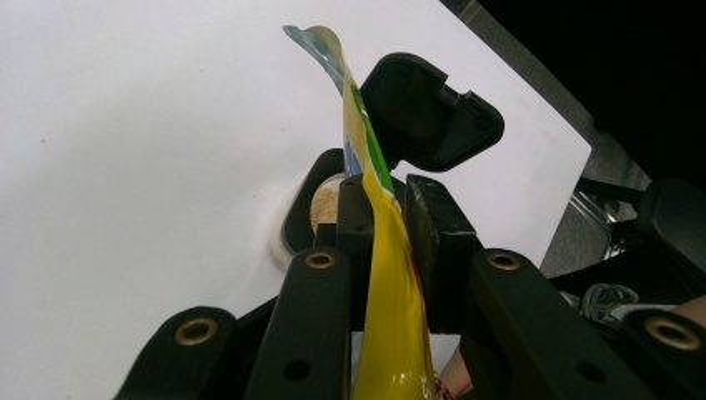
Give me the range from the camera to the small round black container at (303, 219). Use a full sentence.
The small round black container at (303, 219) sits 8.3 inches from the camera.

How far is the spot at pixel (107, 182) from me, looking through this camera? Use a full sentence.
The spot at pixel (107, 182) is at a depth of 9.9 inches.

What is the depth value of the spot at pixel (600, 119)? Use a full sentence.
The distance from the camera to the spot at pixel (600, 119) comes out to 52.0 inches.

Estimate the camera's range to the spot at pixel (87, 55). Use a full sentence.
The distance between the lens and the spot at pixel (87, 55) is 10.5 inches.

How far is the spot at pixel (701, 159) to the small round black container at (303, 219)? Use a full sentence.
The real-world distance between the spot at pixel (701, 159) and the small round black container at (303, 219) is approximately 58.9 inches.

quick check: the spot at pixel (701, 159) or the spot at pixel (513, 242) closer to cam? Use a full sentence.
Out of the spot at pixel (701, 159) and the spot at pixel (513, 242), closest to the camera is the spot at pixel (513, 242).

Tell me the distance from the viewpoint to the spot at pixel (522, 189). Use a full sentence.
From the viewpoint of this photo, the spot at pixel (522, 189) is 15.1 inches away.

